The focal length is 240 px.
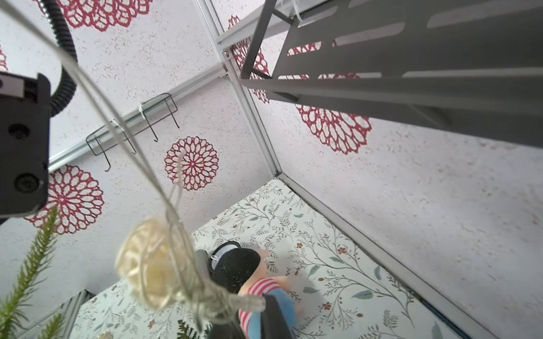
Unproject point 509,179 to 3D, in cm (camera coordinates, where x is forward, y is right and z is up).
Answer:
(23.9, 21.2, -0.9)

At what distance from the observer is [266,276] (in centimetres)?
46.0

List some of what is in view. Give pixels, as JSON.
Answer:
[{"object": "cream ball", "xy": [153, 267]}]

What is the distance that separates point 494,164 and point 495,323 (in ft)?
0.750

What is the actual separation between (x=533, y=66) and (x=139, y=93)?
2.431 ft

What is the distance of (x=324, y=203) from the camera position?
653 millimetres

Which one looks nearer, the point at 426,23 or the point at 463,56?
the point at 463,56

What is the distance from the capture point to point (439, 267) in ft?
1.259

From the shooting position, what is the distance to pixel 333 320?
40.4 cm

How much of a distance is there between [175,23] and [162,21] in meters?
0.034

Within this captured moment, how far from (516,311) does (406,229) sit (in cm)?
13.8

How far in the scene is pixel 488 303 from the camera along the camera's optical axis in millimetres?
336

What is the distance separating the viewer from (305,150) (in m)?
0.594

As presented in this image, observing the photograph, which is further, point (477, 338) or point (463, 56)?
point (477, 338)

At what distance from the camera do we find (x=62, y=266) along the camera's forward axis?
69.6 cm

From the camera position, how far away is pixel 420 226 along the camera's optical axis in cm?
37.5

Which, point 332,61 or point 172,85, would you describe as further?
point 172,85

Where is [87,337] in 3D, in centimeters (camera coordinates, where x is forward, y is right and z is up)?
(56.8, -46.9, -39.7)
